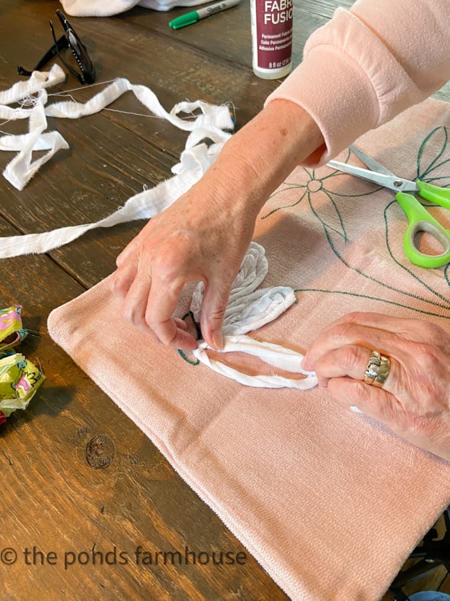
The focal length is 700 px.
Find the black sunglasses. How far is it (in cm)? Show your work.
Location: (75, 50)
Edge pixels: (49, 22), (95, 76)
Apparent size = sqrt((95 - 49)^2 + (76 - 22)^2) = 71 px
Physical size: about 7.6 cm
Depth = focal length * physical size / apparent size = 700 * 7.6 / 71 = 74.9 cm
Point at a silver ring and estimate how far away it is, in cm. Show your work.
Location: (377, 369)
Edge pixels: (374, 385), (380, 353)
Apparent size = sqrt((380 - 374)^2 + (385 - 353)^2) = 33 px
Physical size: about 2.0 cm
Depth = focal length * physical size / apparent size = 700 * 2.0 / 33 = 42.4 cm
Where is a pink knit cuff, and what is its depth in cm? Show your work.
Location: (347, 82)
Edge pixels: (345, 147), (350, 13)
Apparent size = sqrt((350 - 345)^2 + (147 - 13)^2) = 134 px
Physical size: about 9.6 cm
Depth = focal length * physical size / apparent size = 700 * 9.6 / 134 = 50.1 cm
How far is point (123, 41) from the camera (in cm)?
83.0
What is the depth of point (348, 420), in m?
0.46
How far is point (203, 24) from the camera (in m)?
0.84
